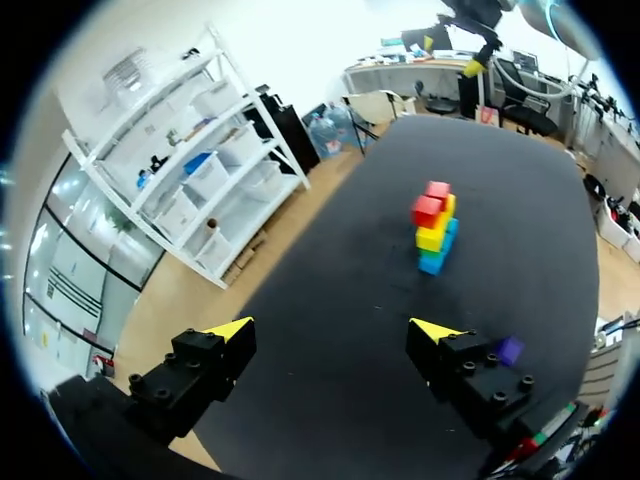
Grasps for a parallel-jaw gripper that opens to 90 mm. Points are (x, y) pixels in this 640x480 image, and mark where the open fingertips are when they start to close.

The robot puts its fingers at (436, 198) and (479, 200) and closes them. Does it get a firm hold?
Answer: No

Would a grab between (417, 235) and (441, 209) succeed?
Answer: No

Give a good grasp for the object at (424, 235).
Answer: [[410, 211], [457, 214]]

